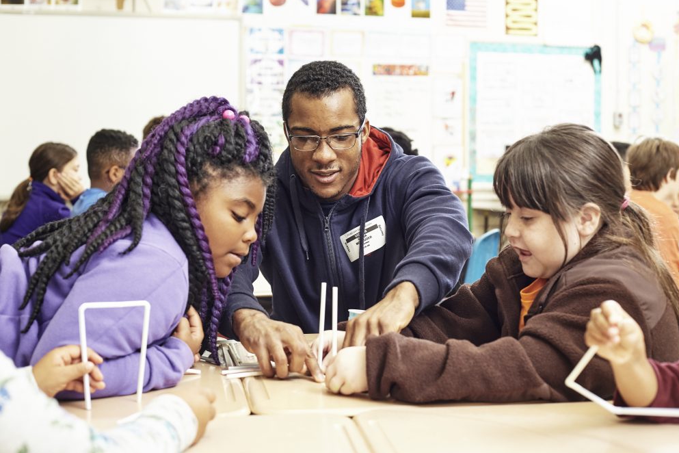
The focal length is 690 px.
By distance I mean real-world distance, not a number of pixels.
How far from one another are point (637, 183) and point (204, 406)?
10.0 ft

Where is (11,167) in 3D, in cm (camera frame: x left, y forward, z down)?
(212, 445, -38)

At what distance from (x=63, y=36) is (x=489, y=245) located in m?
3.05

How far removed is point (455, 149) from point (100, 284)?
166 inches

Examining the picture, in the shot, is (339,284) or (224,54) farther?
(224,54)

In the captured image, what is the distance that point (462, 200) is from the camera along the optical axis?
501 centimetres

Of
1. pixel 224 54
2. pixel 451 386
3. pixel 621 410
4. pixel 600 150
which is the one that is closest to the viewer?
pixel 621 410

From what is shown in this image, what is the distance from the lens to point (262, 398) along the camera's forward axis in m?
1.07

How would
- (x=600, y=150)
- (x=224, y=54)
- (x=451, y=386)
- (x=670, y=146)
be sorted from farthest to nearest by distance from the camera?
(x=224, y=54) > (x=670, y=146) > (x=600, y=150) > (x=451, y=386)

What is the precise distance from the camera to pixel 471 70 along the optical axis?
505cm

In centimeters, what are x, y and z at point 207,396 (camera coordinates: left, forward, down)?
(17, 89, 22)

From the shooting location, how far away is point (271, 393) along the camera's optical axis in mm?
1107

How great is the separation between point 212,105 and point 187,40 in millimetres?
3440

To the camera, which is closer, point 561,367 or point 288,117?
point 561,367

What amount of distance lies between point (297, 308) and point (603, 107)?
4.12 meters

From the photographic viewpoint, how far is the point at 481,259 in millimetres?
3376

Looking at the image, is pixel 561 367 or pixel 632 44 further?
pixel 632 44

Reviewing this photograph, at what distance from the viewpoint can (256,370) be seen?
1.28 meters

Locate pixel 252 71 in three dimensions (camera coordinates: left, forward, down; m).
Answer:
(0.60, 4.73, -1.06)

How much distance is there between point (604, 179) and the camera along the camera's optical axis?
50.6 inches

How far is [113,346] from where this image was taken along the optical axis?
1.07m

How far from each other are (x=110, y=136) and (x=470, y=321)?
112 inches

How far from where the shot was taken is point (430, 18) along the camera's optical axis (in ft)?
16.4
